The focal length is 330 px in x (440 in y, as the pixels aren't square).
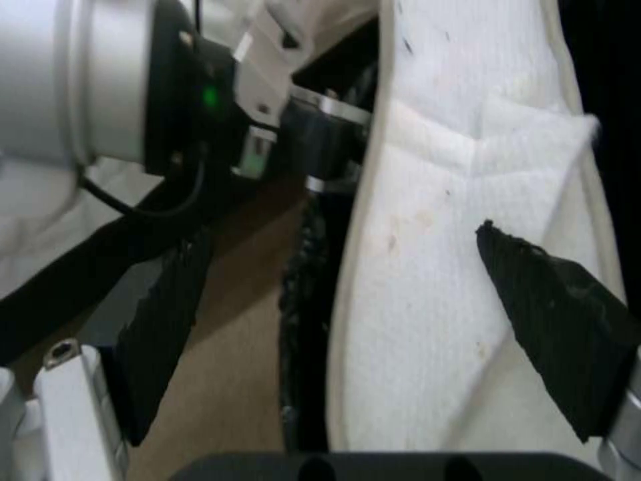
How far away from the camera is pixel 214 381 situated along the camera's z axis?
662 mm

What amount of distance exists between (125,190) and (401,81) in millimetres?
408

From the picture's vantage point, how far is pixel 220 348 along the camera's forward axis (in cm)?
67.5

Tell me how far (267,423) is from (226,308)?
215 mm

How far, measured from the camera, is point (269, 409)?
588 mm

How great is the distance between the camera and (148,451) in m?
0.64

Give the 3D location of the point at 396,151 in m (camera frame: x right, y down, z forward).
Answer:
(0.039, -0.033, 0.165)

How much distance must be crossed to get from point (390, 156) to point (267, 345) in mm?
534

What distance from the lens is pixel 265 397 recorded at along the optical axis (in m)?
0.61

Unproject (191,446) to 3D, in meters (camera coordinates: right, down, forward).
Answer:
(-0.247, 0.300, 0.621)

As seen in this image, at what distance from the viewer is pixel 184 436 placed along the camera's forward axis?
0.64 m

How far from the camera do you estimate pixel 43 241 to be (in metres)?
0.41

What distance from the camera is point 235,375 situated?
64.8 cm

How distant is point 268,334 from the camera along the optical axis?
649mm

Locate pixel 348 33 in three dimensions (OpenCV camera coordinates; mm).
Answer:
(42, -227, 479)
